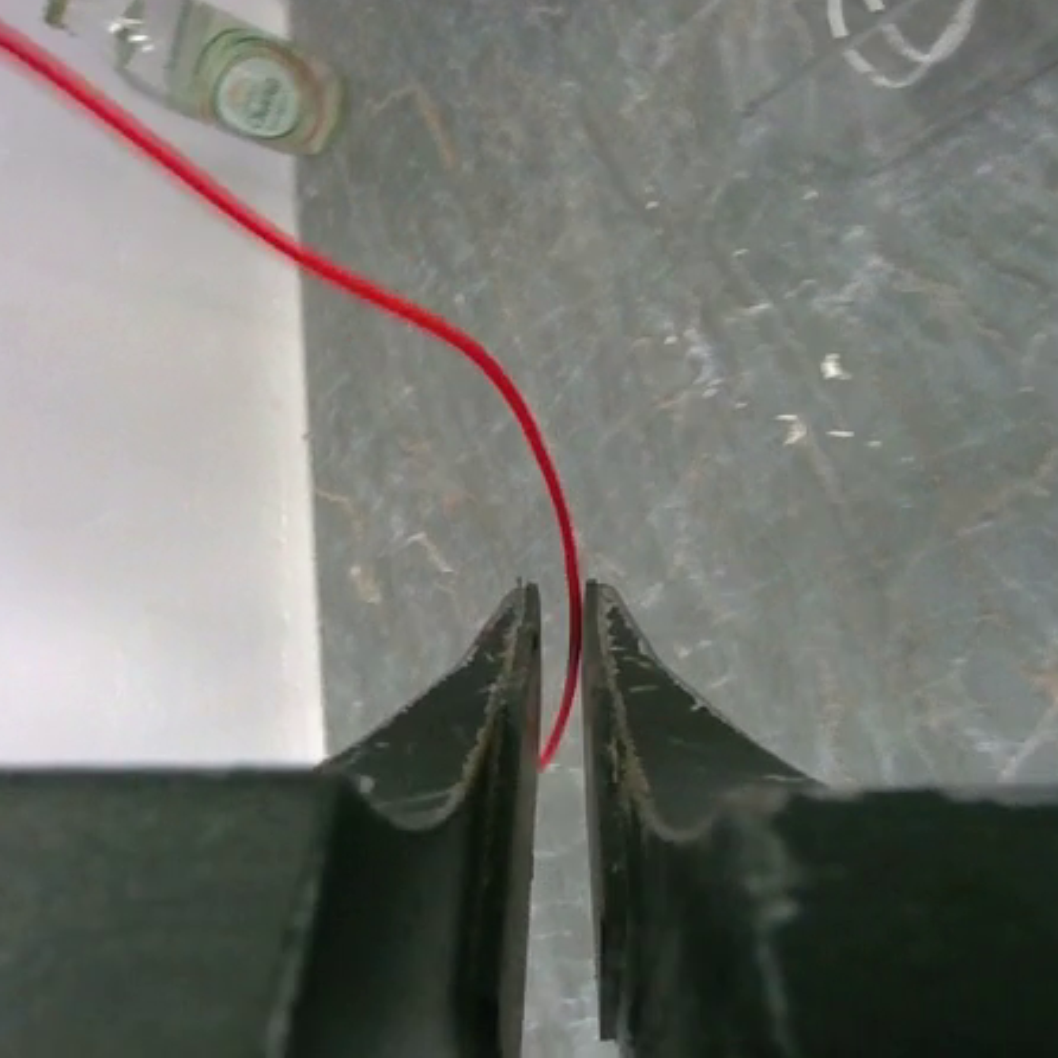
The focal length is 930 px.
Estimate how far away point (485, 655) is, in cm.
11.4
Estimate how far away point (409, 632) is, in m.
0.474
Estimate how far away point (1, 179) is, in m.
0.541
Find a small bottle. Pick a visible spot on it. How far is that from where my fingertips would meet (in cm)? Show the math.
Where the fingertips would meet: pixel (559, 613), depth ≈ 14.9 cm
Small bottle: pixel (198, 60), depth ≈ 54.0 cm
Forward = object depth - fingertip depth = 54.0 - 14.9 = 39.1 cm
Right of the fingertips ≈ -21.8 cm
Down from the fingertips ≈ -27.1 cm
Distance = √(forward² + right² + down²) = √(39.1² + (-21.8)² + (-27.1)²) = 52.3 cm
